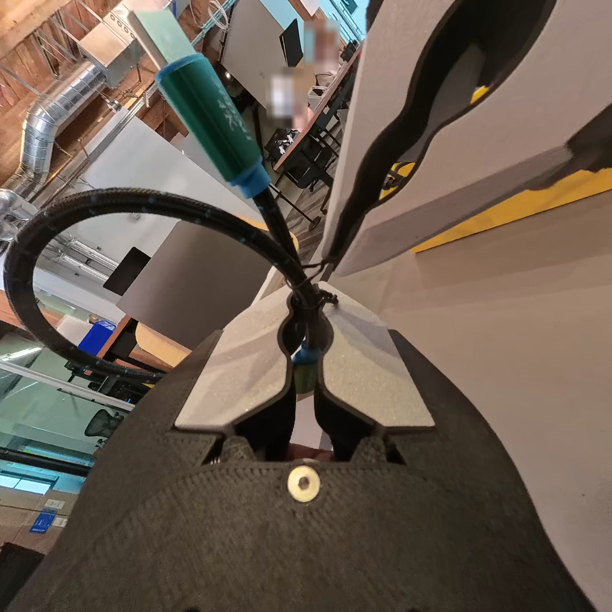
<question>Work out how far the surface at (x=127, y=440) is from the surface at (x=273, y=152). (Unit: centimeters) No need to be exact.</question>
<answer>About 329 cm</answer>
<question>Estimate the real-world distance between the surface at (x=52, y=570) and the surface at (x=469, y=45). (Unit: centimeters) No need to be exact.</question>
<answer>About 15 cm</answer>
<question>I need to know: is the surface at (x=273, y=152) nearer the camera than the surface at (x=127, y=440) is? Return a boolean.</question>
<answer>False</answer>
<question>distance from camera to the surface at (x=52, y=570)? (Unit: centimeters) No need to be exact.</question>
<answer>About 4 cm</answer>
